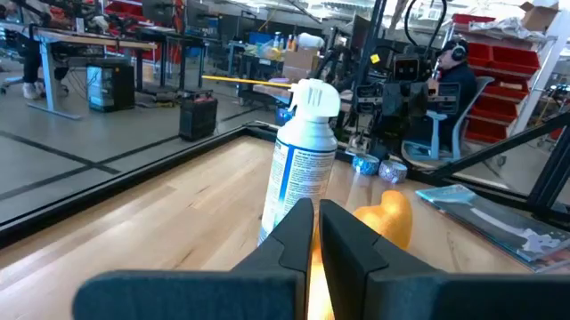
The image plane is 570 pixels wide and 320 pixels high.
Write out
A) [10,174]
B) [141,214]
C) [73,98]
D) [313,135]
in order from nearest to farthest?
[313,135] < [141,214] < [10,174] < [73,98]

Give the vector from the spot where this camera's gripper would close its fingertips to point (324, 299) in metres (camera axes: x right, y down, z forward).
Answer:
(0.033, 0.137, 0.216)

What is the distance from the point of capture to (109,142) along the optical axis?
2.644 metres

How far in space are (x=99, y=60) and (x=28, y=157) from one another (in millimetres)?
1483

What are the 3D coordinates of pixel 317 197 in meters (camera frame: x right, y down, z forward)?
(0.036, 0.043, 0.344)

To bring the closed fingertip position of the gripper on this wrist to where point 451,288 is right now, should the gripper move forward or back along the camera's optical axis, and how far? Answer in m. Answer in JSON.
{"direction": "back", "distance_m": 0.075}

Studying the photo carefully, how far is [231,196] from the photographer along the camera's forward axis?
51.7 centimetres

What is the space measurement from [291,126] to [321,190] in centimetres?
8.4

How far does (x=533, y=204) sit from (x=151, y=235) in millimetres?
811

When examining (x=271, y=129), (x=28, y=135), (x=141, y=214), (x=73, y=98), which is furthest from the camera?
(x=73, y=98)

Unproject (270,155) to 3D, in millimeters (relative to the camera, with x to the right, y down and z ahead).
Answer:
(-43, -18, 745)

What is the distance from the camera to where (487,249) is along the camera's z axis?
0.491 metres

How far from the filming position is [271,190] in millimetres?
357

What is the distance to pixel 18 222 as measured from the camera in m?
0.333

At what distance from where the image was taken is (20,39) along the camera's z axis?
2926mm

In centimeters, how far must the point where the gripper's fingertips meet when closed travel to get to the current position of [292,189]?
22.3

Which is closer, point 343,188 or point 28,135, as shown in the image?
point 343,188

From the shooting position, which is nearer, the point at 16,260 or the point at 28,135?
the point at 16,260

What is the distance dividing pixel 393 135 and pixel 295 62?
2.281 metres

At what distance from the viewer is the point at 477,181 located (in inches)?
29.33

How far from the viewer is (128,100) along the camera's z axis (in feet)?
11.504

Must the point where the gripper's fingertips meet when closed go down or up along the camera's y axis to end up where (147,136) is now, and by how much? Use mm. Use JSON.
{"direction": "up", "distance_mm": 282}

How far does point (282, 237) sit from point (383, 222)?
1.049 feet

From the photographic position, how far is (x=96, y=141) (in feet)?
8.593

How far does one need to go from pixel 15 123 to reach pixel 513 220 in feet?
12.286

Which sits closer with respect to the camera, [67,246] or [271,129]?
[67,246]

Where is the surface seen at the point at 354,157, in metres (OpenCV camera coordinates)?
(0.180, -0.011, 0.774)
